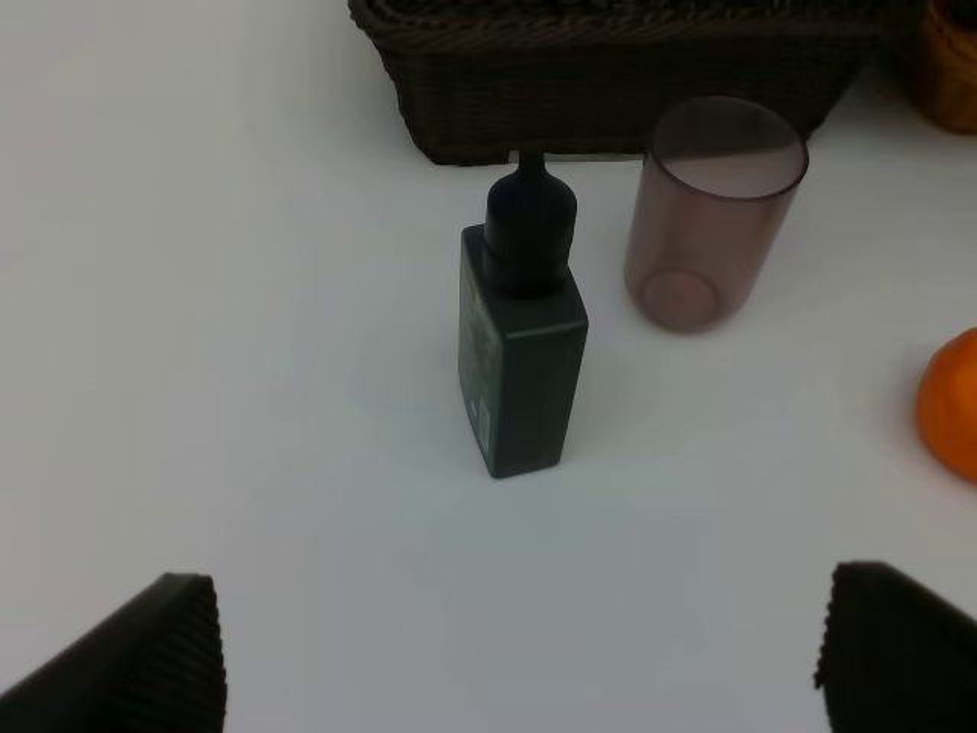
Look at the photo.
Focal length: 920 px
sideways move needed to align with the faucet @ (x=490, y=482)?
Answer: No faucet visible
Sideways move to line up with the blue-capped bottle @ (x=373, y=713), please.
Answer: Not in the image
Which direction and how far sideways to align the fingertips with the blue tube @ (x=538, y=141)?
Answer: No blue tube in this image
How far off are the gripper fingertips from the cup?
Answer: About 29.6 cm
